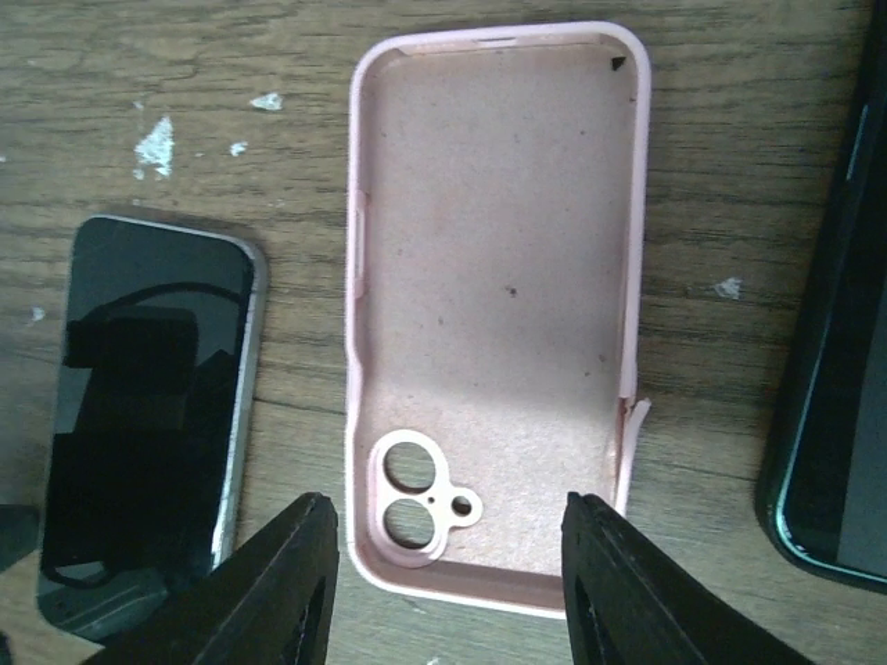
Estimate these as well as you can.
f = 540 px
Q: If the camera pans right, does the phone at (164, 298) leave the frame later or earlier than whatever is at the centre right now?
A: earlier
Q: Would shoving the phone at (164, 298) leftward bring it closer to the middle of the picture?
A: no
